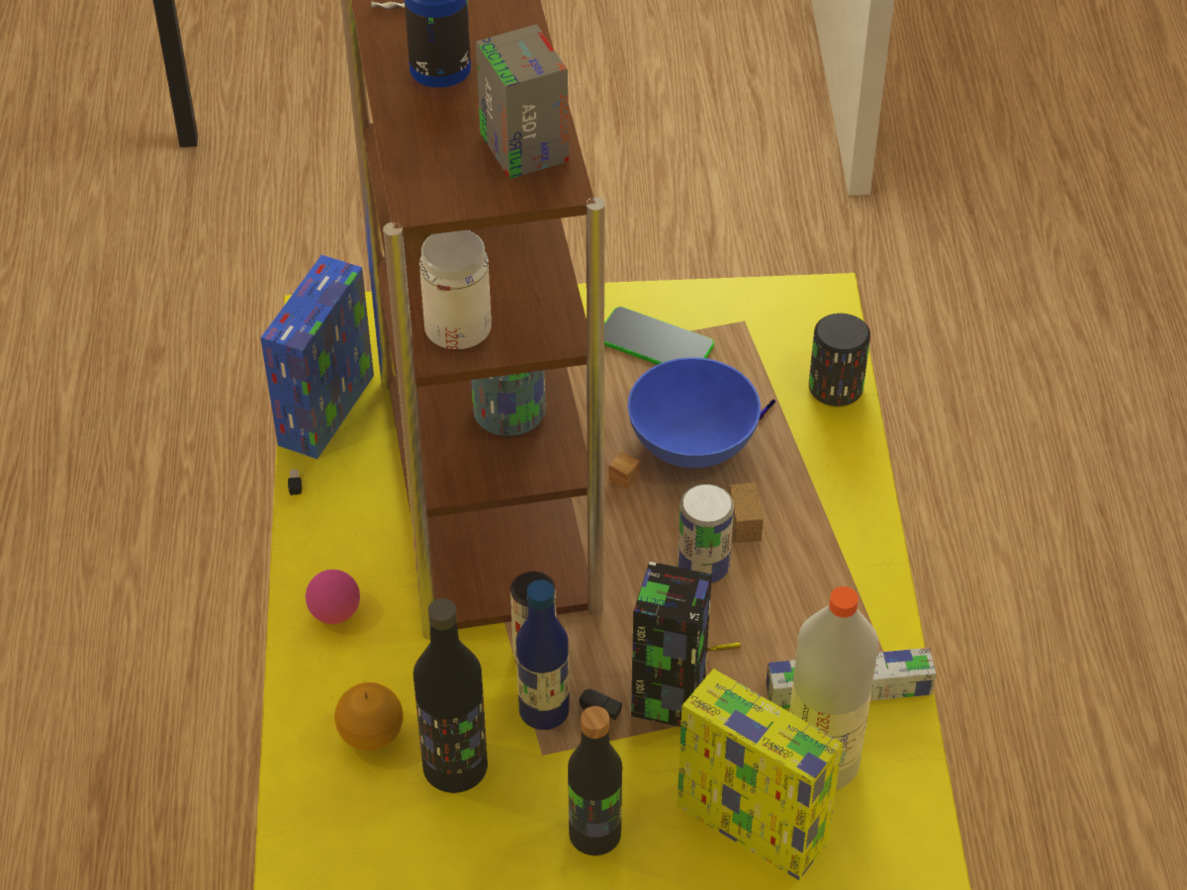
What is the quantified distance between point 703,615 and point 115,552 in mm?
1384

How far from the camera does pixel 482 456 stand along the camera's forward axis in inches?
103.64

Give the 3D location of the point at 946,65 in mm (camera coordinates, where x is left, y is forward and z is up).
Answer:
(-693, 4416, 745)

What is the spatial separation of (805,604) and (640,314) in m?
0.533

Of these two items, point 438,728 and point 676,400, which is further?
point 676,400

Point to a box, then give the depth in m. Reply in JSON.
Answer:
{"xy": [757, 773], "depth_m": 2.433}

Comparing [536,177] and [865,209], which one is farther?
[865,209]

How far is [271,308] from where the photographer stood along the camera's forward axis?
156.48 inches

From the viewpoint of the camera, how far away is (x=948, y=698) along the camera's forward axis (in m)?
3.421

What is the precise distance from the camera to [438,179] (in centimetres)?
229.5

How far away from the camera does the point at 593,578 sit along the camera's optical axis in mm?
2718

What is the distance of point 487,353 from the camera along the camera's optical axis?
2.437 meters

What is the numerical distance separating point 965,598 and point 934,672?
0.906 m

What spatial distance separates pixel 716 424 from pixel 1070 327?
119.3 centimetres

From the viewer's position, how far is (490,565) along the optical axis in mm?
2806

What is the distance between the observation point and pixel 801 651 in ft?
8.034

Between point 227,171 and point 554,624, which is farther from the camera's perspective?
point 227,171

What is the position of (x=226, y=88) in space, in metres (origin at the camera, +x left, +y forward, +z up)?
(0.714, 4.371, 0.693)
